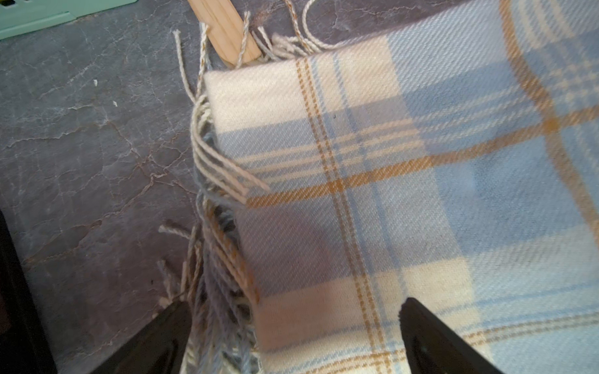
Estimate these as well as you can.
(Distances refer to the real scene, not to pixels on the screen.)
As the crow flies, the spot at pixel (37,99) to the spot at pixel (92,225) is 12.7 centimeters.
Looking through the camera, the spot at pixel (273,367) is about 13.0 centimeters away.
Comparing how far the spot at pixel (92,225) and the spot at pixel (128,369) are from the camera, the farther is the spot at pixel (92,225).
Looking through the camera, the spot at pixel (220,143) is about 14.1 centimeters away.
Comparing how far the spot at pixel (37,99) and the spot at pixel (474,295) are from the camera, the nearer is the spot at pixel (474,295).
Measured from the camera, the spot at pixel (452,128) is 14.2 centimeters away.
